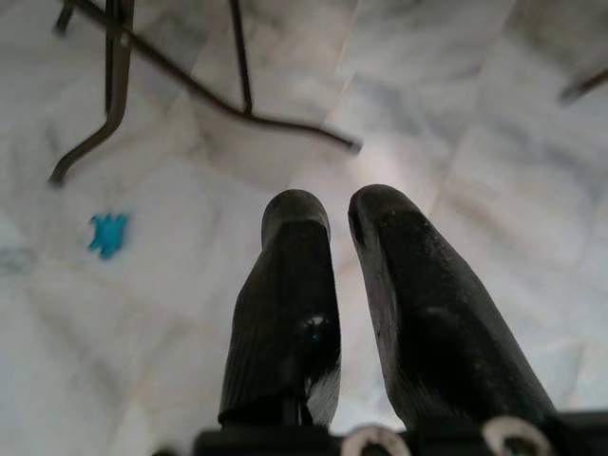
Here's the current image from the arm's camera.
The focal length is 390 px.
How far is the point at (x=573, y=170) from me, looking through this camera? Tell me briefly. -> 30.5 inches.
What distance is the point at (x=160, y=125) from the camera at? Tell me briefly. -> That's 31.7 inches.
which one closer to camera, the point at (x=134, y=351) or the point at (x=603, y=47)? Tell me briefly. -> Should be the point at (x=134, y=351).
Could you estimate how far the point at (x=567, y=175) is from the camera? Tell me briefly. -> That's 30.4 inches.
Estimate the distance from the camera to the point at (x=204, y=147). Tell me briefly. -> It's roughly 31.0 inches from the lens.
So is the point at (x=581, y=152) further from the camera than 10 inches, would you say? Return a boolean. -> True
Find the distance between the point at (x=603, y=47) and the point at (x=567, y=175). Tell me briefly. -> About 11.6 inches, straight-line.
